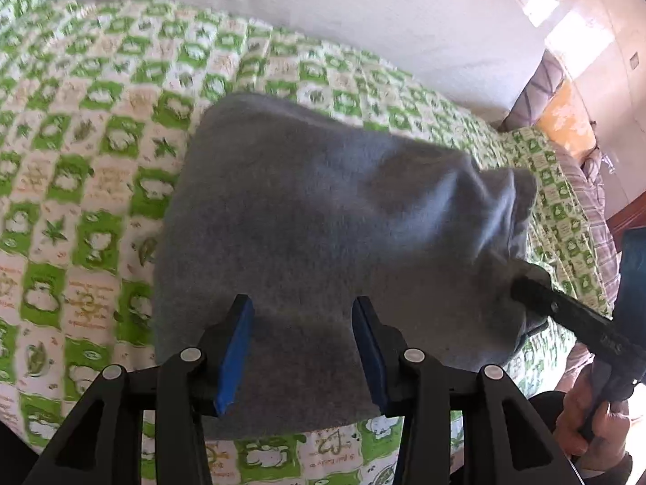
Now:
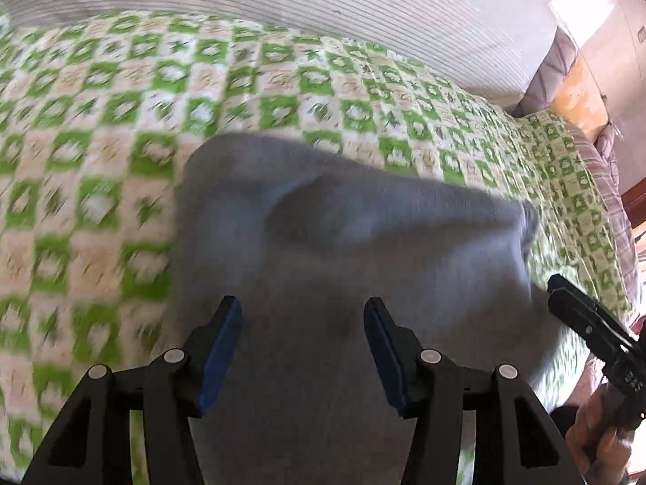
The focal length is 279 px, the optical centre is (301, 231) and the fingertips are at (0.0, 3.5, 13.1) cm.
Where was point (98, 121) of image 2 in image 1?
[129, 78]
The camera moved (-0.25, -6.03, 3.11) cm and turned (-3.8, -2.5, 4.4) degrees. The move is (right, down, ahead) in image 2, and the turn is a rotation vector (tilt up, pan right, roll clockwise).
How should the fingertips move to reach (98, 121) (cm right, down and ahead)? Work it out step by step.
In image 1: (129, 78)
Lens distortion: too large to triangulate
Depth ≈ 17.5 cm
Right of the camera ≈ -17.1 cm
Down from the camera ≈ -9.2 cm
From the fingertips = (right, down, depth) - fingertips = (-17.1, -9.2, 17.5) - (0.0, 3.5, 13.1) = (-17.1, -12.7, 4.4) cm
If I closed now, would that point be between the fingertips? no
